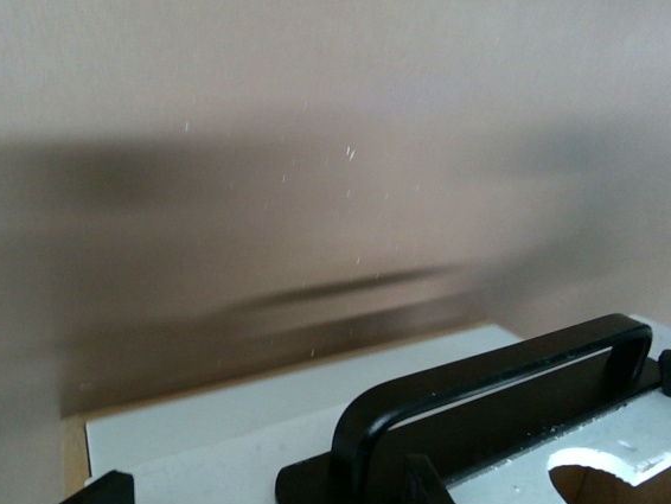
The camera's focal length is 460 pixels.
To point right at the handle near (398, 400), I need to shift 47 mm to the right and 23 mm up.
